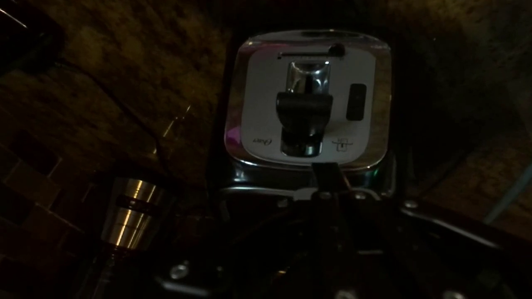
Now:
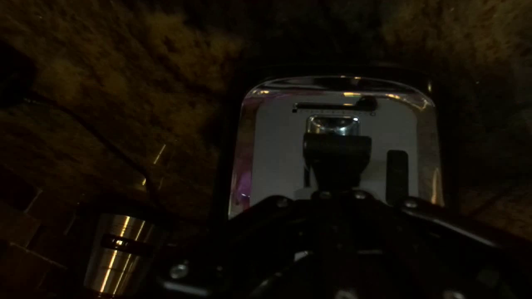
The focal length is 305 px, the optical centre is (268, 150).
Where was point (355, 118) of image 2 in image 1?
[326, 62]
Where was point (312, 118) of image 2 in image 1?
[293, 64]
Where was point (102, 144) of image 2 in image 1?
[118, 108]
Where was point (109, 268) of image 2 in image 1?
[123, 225]
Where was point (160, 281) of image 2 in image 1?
on the gripper
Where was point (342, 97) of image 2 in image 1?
[318, 46]
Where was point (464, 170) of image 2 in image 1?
[434, 126]
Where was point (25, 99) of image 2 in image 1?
[55, 65]
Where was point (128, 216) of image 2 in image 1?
[140, 180]
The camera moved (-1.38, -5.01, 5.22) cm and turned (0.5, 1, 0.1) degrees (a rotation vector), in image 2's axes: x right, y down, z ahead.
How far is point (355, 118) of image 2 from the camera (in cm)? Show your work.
Match in image 1: (326, 62)
Lens distortion: small
Corrected for the turn = (326, 62) rotated by (-0.5, -1, -0.1) degrees = (320, 65)
Disparity in y = 65 - 118 = -53 px
Pixels from centre = 65 - 150 = -85 px
Depth = (focal length * move down - pixels from centre * move ahead) / disparity = (305 * (-5.01) - (-85) * 5.22) / (-53) = (-1528.05 - (-443.7)) / (-53) = -1084.35 / (-53) = 20.5 cm
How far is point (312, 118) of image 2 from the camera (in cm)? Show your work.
Match in image 1: (293, 64)
Lens distortion: small
Corrected for the turn = (293, 64) rotated by (-0.5, -1, -0.1) degrees = (287, 67)
Disparity in y = 67 - 118 = -51 px
Pixels from centre = 67 - 150 = -83 px
Depth = (focal length * move down - pixels from centre * move ahead) / disparity = (305 * (-5.01) - (-83) * 5.22) / (-51) = (-1528.05 - (-433.26)) / (-51) = -1094.79 / (-51) = 21.5 cm
